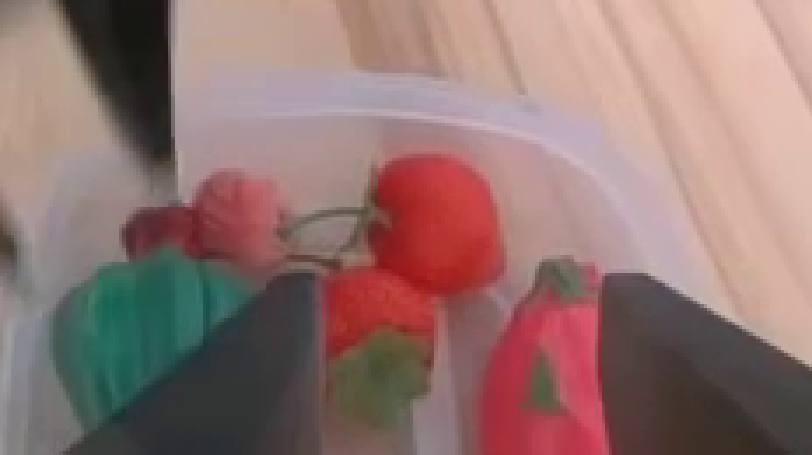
Operator: Suppose the large red fruit located at column 435, row 225 is centered in the frame; which way should the camera turn to center the produce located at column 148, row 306 instead, right or left?
Robot: Left.
Operator: Does a tool sliding straight from the large red fruit located at column 435, row 225 to the produce move toward the image's right edge?
Robot: No.
Operator: If the photo were a map with north at the top, would the produce be south of the large red fruit located at column 435, row 225?
Robot: Yes.
